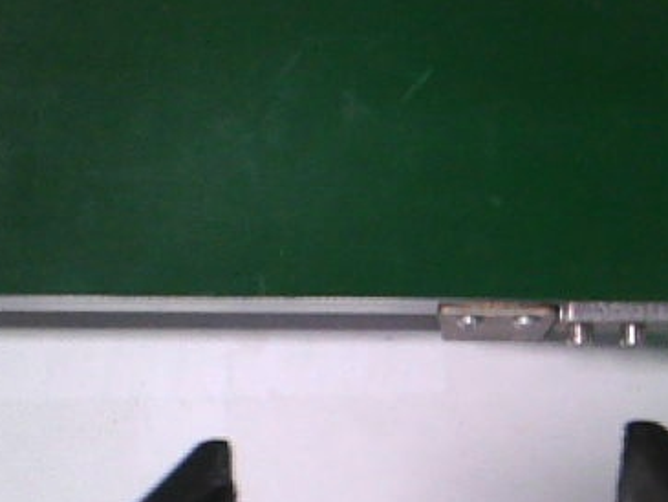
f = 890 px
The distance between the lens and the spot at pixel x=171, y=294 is 257 mm.
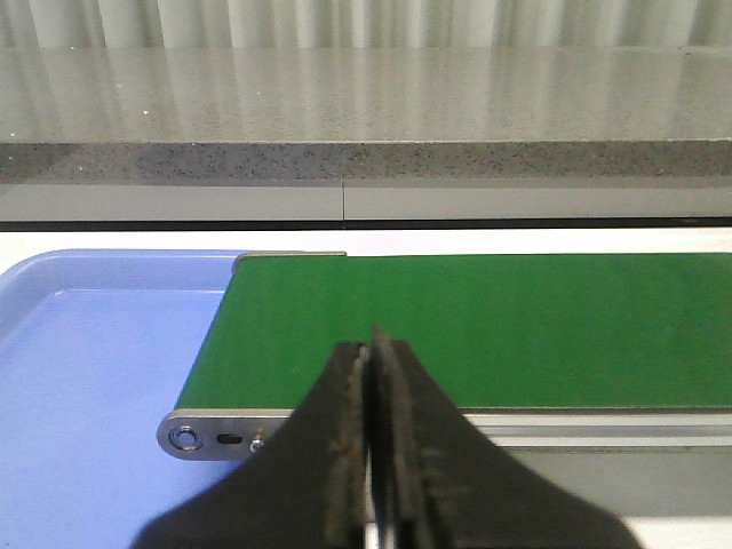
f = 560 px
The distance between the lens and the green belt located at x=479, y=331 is 310 mm.
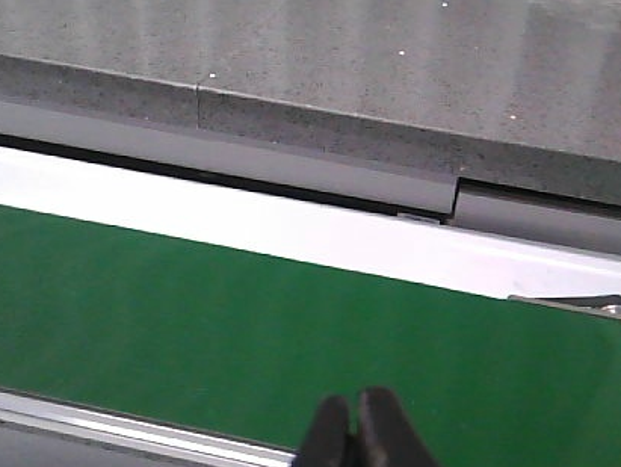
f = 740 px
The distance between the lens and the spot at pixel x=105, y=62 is 608 mm.
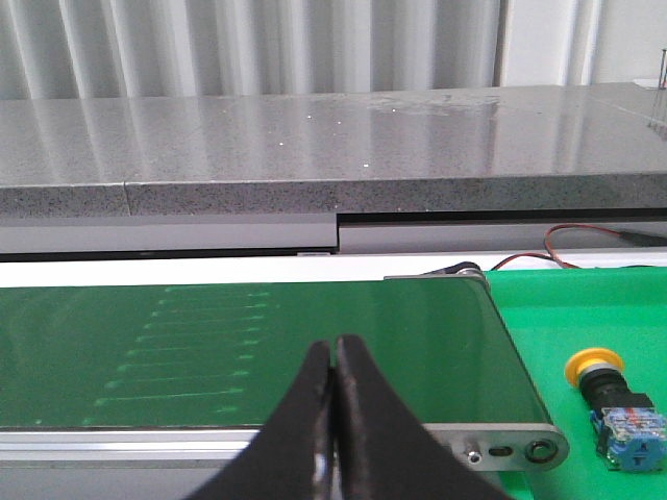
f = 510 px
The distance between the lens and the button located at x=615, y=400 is 286 mm.
